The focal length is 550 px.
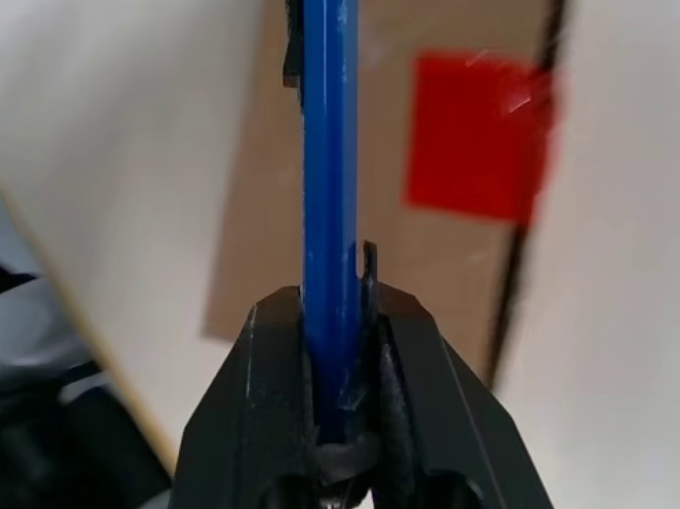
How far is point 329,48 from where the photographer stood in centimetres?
7.2

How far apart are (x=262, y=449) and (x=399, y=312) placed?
1.15 inches

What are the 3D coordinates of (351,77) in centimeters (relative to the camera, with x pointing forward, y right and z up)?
(7.4, 0.1, 2.4)

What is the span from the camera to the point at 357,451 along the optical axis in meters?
0.070

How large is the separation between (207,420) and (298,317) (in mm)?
21

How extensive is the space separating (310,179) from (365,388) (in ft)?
0.097

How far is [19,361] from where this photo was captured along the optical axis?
0.403 meters

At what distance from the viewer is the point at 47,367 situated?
0.415m

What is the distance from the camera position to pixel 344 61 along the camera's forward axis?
0.073 metres

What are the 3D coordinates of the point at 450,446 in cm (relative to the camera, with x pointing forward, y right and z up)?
(6.1, 1.2, -2.1)

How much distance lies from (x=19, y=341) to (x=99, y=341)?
185 millimetres

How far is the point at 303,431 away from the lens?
60mm

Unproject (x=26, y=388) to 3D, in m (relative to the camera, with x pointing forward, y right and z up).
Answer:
(0.405, -0.245, -0.105)

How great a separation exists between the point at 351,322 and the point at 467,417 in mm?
19

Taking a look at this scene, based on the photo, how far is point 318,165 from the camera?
0.073 m

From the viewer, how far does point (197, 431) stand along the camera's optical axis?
6.1cm

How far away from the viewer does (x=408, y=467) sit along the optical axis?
2.41 inches

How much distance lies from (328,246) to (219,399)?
0.080 feet
